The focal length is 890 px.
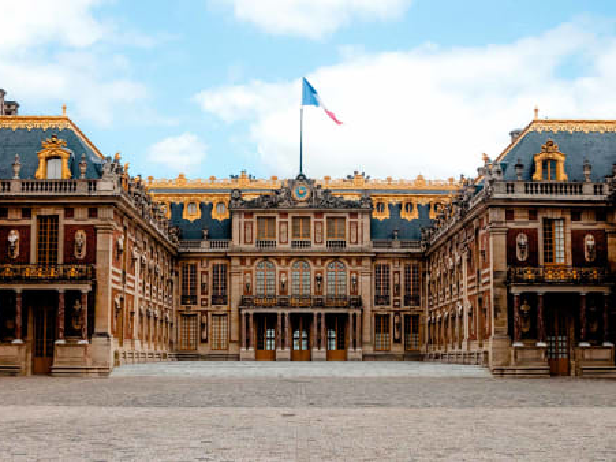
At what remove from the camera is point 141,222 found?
47.9 meters

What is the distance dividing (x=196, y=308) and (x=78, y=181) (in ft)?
87.9

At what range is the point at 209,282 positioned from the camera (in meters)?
66.7

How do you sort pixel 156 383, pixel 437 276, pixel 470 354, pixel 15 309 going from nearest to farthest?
pixel 156 383, pixel 15 309, pixel 470 354, pixel 437 276

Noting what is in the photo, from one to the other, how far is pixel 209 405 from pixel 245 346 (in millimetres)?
43911

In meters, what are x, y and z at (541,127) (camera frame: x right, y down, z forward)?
(12.01, -5.30, 45.58)

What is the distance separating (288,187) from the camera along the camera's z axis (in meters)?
67.2

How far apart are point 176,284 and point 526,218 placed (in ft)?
105

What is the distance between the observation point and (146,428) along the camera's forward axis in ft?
51.7

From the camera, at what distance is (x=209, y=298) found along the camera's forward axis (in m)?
66.7

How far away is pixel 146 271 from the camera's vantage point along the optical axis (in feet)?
173

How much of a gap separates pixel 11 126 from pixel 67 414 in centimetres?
2907

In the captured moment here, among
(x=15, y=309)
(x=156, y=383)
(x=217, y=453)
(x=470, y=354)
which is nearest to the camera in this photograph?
(x=217, y=453)

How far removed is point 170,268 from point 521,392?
40.3 meters

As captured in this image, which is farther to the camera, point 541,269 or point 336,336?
point 336,336

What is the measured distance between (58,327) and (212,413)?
889 inches

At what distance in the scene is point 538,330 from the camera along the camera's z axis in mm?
39477

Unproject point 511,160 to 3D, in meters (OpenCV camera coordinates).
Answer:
(10.29, -3.56, 44.82)

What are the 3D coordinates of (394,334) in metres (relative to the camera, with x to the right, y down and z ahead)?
(6.48, 7.76, 66.65)

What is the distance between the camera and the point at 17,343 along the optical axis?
3926 cm

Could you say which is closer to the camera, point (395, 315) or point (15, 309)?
point (15, 309)

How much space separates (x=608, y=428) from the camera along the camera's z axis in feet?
51.7

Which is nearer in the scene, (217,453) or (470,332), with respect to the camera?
(217,453)
